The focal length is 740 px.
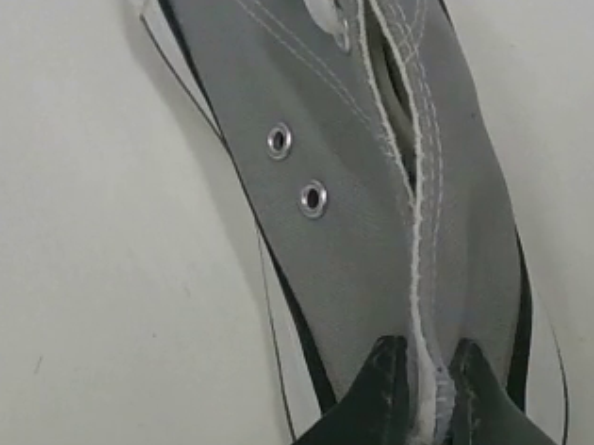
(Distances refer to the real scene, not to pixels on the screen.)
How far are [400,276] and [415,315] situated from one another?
20 mm

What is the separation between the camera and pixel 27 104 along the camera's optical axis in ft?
0.808

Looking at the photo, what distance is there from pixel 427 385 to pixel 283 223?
0.072 metres

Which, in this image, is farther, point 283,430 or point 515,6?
point 515,6

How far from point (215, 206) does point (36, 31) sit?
0.097m

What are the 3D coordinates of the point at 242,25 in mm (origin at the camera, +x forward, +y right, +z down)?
(198, -13, -51)

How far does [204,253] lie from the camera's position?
20.8cm

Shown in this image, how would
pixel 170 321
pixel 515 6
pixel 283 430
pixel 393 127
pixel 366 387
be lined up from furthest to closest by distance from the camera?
pixel 515 6 → pixel 170 321 → pixel 283 430 → pixel 393 127 → pixel 366 387

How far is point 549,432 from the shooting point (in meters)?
0.165

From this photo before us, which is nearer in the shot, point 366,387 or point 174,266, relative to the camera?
point 366,387

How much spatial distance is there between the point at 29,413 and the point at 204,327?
4.6cm

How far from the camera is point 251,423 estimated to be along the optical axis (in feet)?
0.592

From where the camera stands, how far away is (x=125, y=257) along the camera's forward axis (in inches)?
8.31

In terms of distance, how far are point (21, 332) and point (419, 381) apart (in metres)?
0.124

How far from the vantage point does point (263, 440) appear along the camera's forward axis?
0.583 feet

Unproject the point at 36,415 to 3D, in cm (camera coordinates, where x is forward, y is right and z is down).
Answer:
(19.0, -6.3, 4.8)

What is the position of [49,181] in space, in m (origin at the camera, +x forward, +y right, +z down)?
(0.229, -0.070, -0.011)

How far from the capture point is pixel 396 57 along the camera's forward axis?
0.497 feet

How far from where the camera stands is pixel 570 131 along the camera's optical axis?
0.694 feet

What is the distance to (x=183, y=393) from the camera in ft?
0.615

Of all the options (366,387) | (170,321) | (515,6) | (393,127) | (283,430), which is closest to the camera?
(366,387)

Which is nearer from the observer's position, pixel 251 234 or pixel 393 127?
pixel 393 127

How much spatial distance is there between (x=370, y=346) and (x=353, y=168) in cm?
3.8
